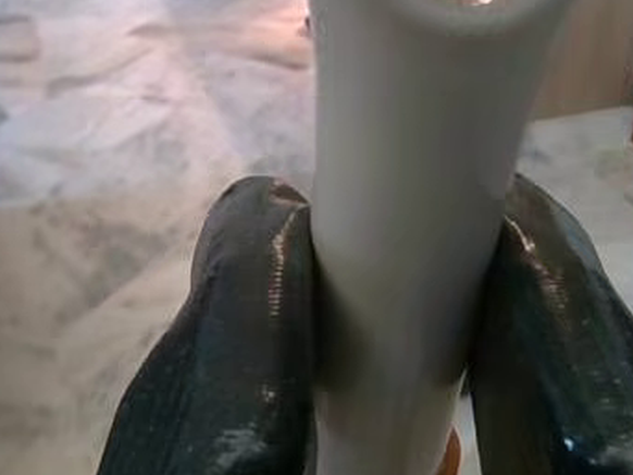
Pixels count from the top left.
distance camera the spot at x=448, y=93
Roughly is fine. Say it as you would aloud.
six centimetres
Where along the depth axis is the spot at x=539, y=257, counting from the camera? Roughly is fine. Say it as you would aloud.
eight centimetres
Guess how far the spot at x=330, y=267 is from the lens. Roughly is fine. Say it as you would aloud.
eight centimetres
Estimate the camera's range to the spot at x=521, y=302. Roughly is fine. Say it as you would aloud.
seven centimetres
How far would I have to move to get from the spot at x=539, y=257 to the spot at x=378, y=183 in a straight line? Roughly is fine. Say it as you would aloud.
two centimetres
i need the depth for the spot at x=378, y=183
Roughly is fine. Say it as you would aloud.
seven centimetres
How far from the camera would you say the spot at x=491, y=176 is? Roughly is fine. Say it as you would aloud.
seven centimetres
